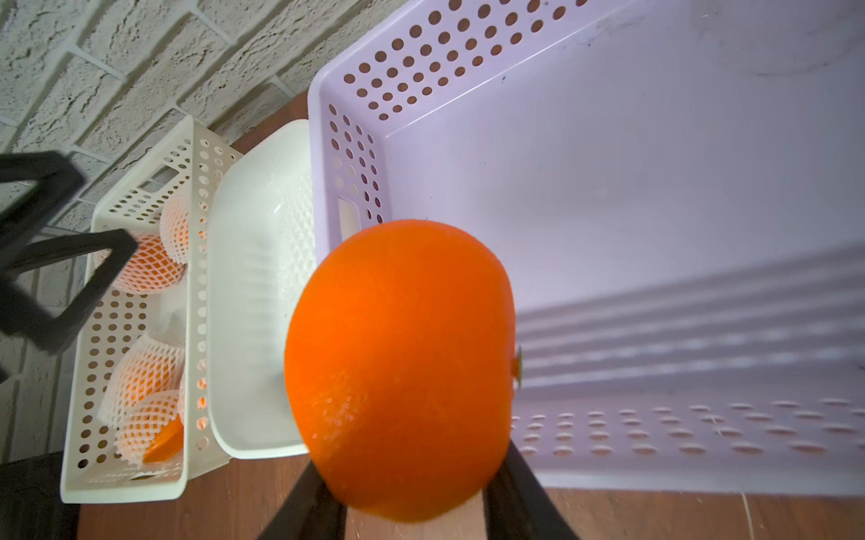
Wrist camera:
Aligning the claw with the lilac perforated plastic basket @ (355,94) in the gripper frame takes 2.0 inches to the left and 3.7 inches up.
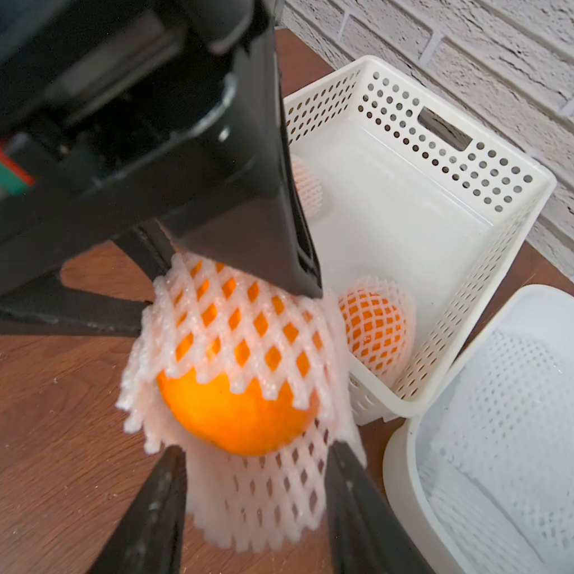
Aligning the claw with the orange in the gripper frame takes 0.3 inches to the left and 0.3 inches up.
